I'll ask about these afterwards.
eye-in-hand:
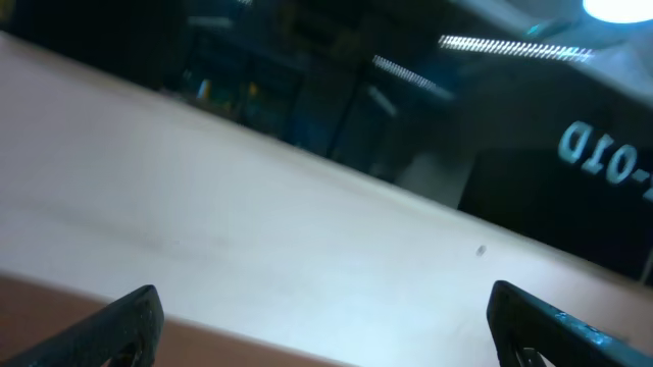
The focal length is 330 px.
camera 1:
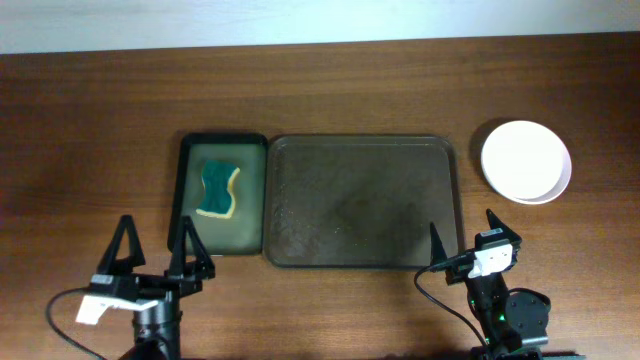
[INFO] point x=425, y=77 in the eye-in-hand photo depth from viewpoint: 0.66m
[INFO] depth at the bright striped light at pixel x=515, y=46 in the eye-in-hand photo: 0.67m
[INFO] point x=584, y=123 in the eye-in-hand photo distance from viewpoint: 0.73m
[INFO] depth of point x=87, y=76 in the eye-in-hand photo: 0.58m
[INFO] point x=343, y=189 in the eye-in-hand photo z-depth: 0.67m
